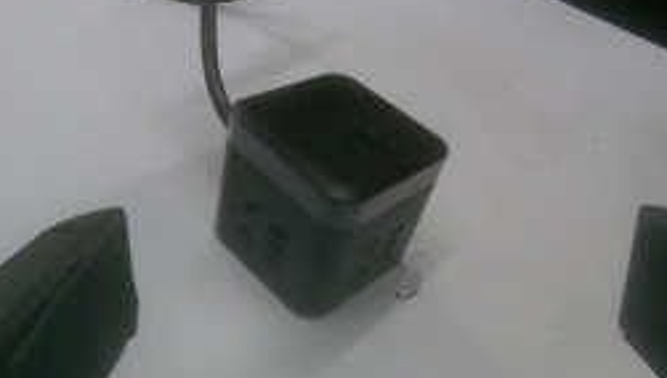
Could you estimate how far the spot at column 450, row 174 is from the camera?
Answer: 293 mm.
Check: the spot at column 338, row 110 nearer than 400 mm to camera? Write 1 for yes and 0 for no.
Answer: 1
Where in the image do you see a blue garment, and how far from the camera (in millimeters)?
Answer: Blue garment not visible.
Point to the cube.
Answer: column 330, row 190
